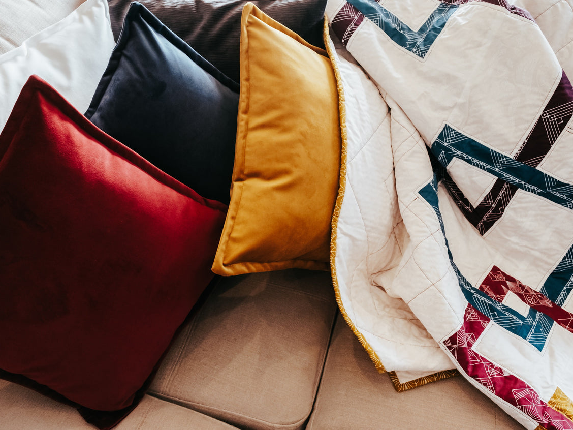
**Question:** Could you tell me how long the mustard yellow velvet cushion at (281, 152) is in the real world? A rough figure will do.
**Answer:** 426 mm

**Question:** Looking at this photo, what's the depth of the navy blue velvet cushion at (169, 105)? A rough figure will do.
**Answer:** 972 mm

